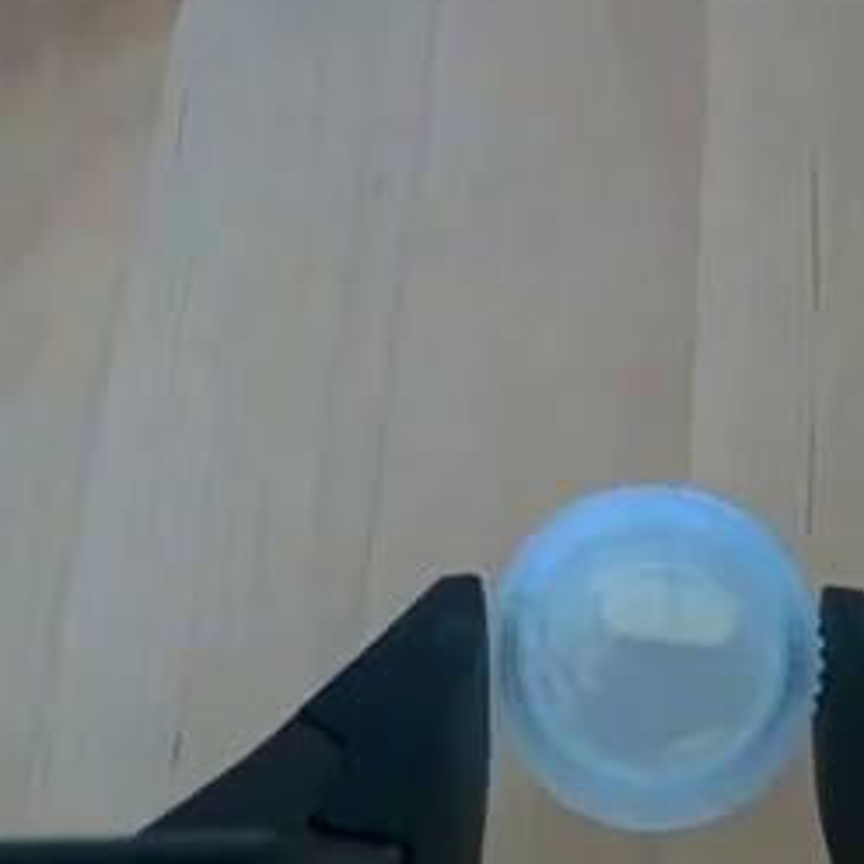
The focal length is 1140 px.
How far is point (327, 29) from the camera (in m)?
0.196
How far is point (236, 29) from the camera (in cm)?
19.8
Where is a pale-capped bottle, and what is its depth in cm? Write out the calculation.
Pixel: (655, 659)
Edges: (655, 487), (655, 830)
Size in the image = 830 - 487 = 343 px
True size ≈ 3.1 cm
Distance = focal length * true size / size in the image = 1140 * 3.1 / 343 = 10.3 cm
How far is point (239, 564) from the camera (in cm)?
17.1
